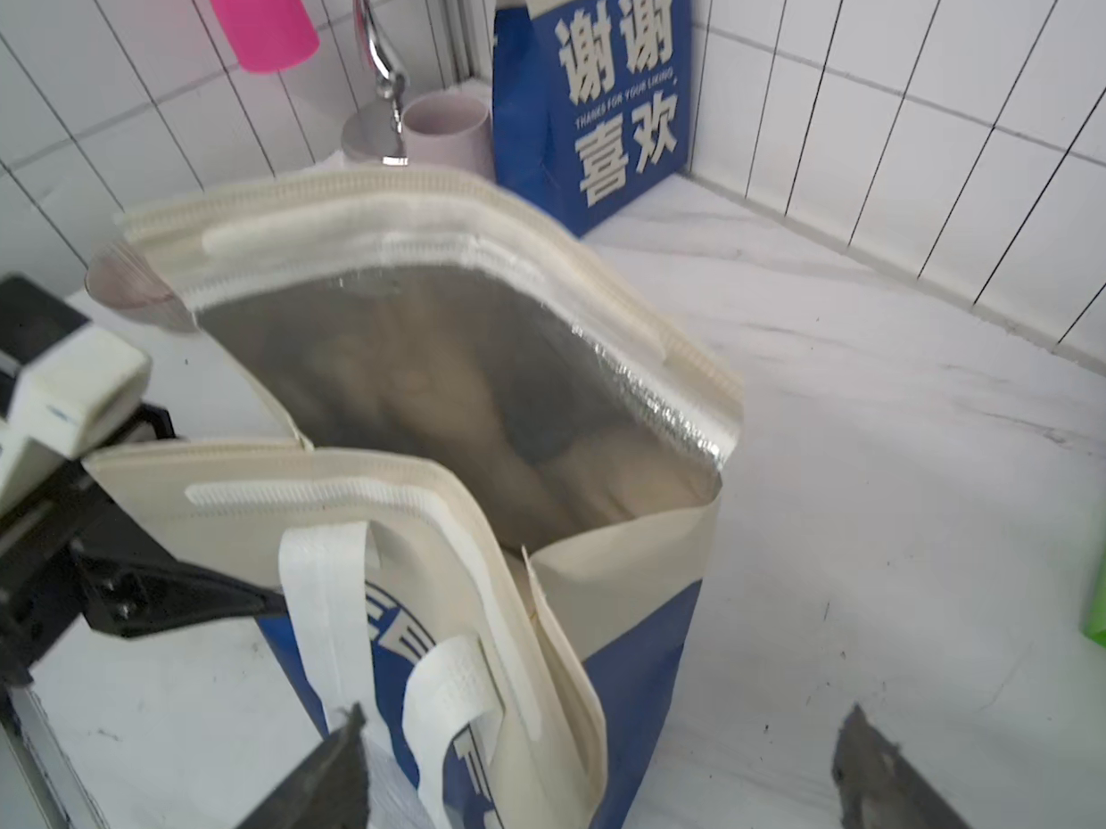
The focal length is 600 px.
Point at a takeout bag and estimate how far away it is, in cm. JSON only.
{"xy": [472, 518], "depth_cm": 15.5}
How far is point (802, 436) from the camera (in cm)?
48.7
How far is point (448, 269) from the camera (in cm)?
19.0
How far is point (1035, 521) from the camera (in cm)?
44.0
